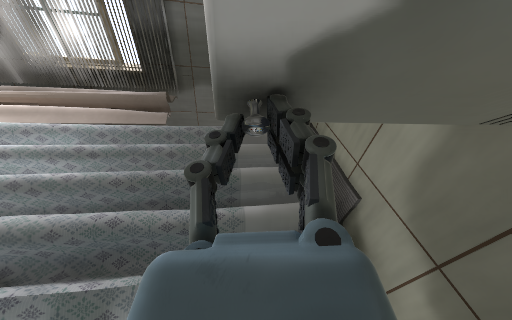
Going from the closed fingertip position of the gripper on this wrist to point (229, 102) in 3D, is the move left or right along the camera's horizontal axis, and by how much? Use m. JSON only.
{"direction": "left", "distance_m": 0.020}

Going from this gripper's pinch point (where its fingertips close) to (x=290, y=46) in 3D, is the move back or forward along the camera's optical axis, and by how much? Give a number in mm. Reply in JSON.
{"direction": "back", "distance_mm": 51}

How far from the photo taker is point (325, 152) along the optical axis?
0.284 feet

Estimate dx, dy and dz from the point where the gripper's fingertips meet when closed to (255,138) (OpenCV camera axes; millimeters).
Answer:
(-3, -92, 873)

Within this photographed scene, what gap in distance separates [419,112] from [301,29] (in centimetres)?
16.5

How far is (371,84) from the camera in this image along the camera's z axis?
12.9cm

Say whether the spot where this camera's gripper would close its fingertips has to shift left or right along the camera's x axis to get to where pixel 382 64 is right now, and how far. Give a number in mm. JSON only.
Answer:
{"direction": "right", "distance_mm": 73}

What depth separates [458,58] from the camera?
0.353ft

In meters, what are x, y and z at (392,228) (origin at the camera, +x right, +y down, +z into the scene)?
(0.378, 0.190, 0.523)

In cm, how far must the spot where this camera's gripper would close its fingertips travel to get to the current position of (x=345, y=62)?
7.0

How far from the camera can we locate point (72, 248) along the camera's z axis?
1.776 feet

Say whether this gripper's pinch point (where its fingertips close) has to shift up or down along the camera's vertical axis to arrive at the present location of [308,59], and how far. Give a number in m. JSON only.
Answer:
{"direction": "up", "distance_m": 0.030}

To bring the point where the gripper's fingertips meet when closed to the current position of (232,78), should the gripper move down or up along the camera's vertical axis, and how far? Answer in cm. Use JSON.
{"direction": "up", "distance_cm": 2.5}

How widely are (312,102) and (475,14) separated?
86mm

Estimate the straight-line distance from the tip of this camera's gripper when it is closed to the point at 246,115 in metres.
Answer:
0.027

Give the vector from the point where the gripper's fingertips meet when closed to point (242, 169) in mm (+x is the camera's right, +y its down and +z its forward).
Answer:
(-53, 61, 596)

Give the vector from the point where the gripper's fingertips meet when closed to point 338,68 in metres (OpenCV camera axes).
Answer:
(0.048, -0.030, -0.033)

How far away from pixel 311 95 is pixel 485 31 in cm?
8.5

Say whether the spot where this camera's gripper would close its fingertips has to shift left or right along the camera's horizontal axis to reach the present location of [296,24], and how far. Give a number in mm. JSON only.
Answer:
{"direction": "right", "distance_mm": 17}

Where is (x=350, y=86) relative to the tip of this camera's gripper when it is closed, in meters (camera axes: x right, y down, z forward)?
(0.065, -0.026, -0.014)
